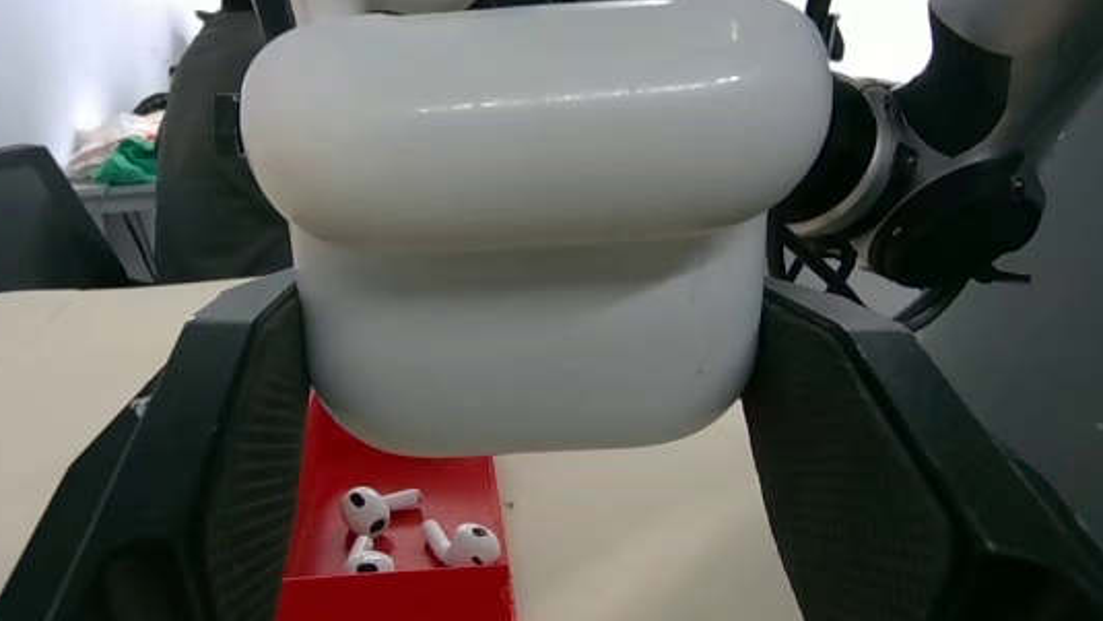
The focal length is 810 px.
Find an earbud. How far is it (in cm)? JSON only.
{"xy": [475, 545], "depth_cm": 27.1}
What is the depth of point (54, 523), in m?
0.062
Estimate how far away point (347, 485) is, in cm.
33.1
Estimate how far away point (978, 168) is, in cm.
27.3
